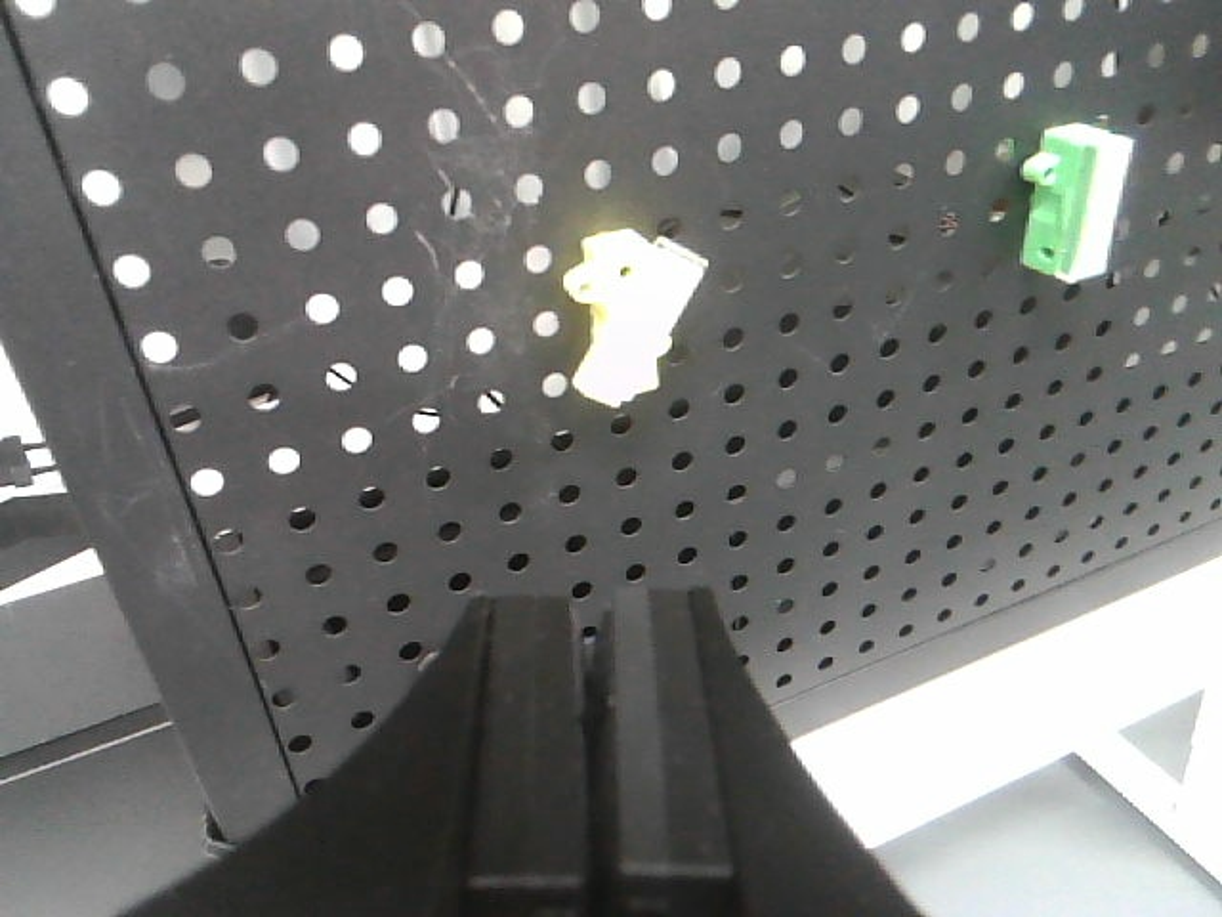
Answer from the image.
Q: What's the biggest dimension of the green switch? Answer in meters. Number only.
A: 0.037
